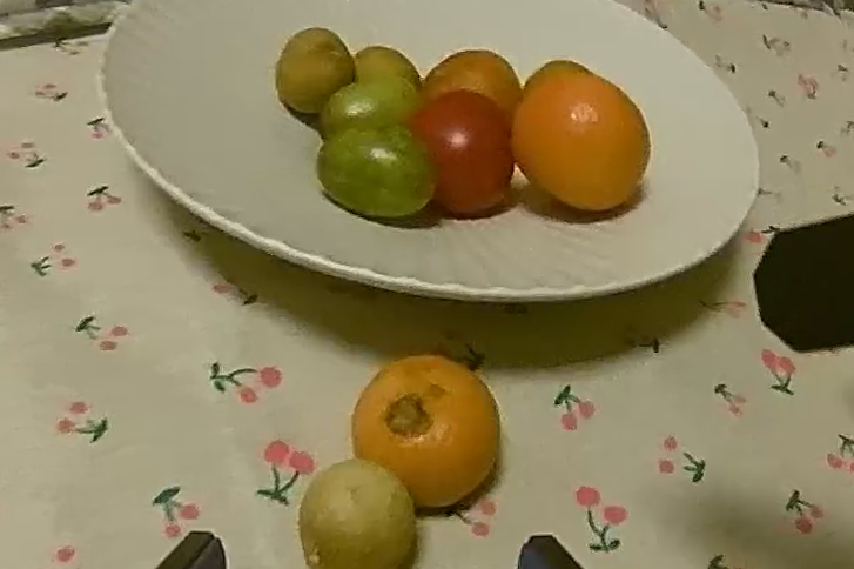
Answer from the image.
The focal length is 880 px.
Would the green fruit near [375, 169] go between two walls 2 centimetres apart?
no

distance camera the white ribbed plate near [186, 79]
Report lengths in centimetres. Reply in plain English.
From the viewpoint of this photo, the white ribbed plate near [186, 79] is 27.3 centimetres away.

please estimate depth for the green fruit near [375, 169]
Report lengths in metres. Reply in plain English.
The green fruit near [375, 169] is at a depth of 0.240 metres.

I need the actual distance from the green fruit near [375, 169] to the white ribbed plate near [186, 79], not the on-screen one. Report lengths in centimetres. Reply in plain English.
The estimated distance from the white ribbed plate near [186, 79] to the green fruit near [375, 169] is 8.0 centimetres.

